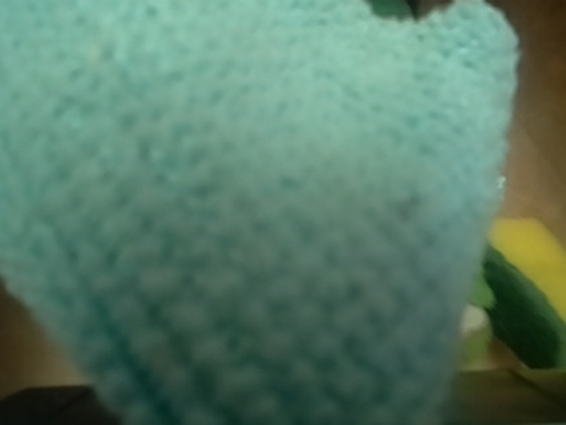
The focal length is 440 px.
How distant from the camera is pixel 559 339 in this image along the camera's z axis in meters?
0.115

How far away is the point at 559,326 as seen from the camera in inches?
4.57

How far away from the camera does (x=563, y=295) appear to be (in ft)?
0.406

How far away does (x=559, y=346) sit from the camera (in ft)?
0.375

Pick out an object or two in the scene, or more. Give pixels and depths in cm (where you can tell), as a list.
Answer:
- blue cloth (228, 235)
- yellow-and-green sponge (554, 303): 12.1 cm
